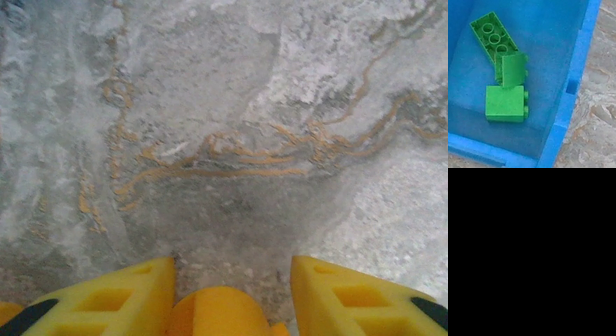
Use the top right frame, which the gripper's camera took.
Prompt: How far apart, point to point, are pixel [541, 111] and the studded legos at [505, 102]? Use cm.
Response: About 4.9 centimeters apart.

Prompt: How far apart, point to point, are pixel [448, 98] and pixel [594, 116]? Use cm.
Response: About 16.2 centimeters apart.

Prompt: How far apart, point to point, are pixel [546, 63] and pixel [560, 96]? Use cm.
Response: About 12.1 centimeters apart.

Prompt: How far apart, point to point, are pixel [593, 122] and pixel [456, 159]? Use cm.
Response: About 15.3 centimeters apart.

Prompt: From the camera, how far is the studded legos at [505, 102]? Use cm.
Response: Around 30.8 centimeters.

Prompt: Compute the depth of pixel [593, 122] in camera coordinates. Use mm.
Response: It's about 341 millimeters away.

